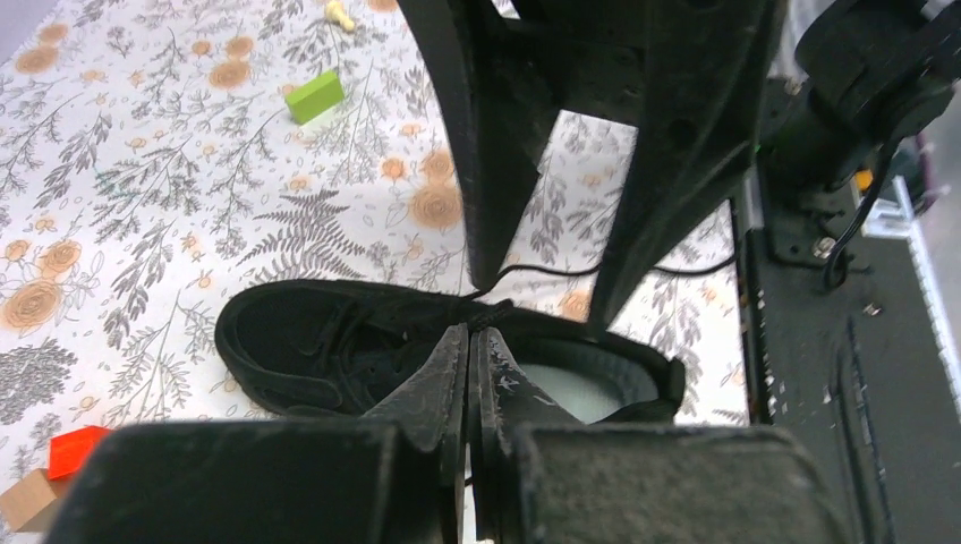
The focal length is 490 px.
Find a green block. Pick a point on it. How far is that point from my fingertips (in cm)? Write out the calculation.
Where the fingertips would meet: pixel (475, 338), depth ~ 14.9 cm
Green block: pixel (315, 96), depth ~ 43.4 cm
Forward = object depth - fingertip depth = 43.4 - 14.9 = 28.5 cm
Right of the fingertips ~ -14.7 cm
Down from the fingertips ~ -18.0 cm
Total distance = sqrt(forward**2 + right**2 + down**2) = sqrt(28.5**2 + (-14.7)**2 + (-18.0)**2) = 36.8 cm
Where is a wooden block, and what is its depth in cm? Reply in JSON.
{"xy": [31, 499], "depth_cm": 27.9}
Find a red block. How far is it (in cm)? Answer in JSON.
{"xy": [71, 447], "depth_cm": 29.2}
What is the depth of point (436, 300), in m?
0.28
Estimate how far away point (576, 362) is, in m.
0.28
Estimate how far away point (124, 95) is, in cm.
46.4
